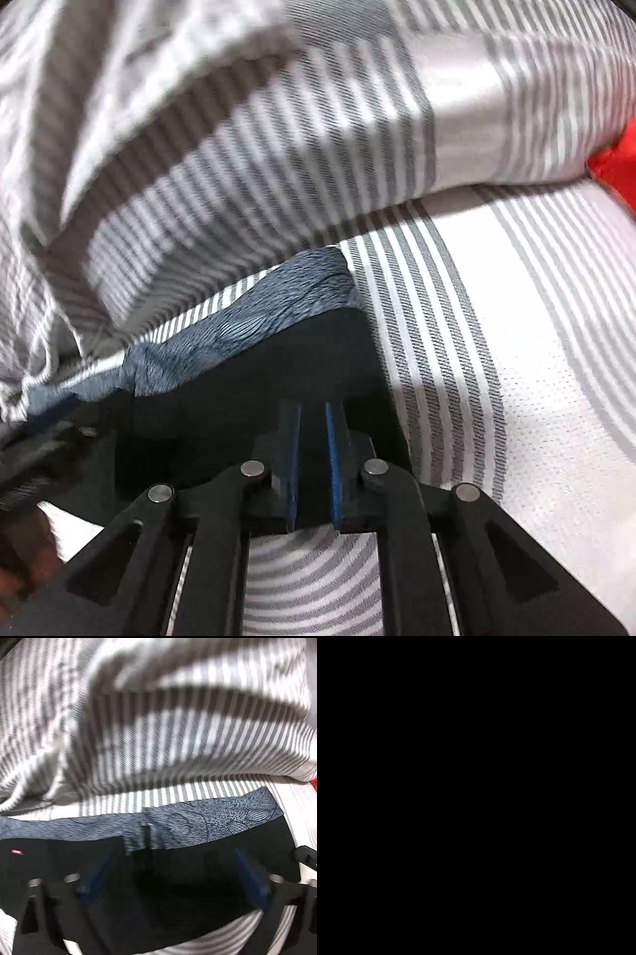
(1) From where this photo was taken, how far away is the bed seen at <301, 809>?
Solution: 23.3 cm
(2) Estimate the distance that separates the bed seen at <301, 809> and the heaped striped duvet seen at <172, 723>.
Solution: 34.6 cm
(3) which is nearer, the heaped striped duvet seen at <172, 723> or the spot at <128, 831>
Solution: the heaped striped duvet seen at <172, 723>
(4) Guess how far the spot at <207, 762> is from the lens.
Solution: 21.1 cm
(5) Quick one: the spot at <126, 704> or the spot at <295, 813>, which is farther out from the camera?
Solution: the spot at <295, 813>
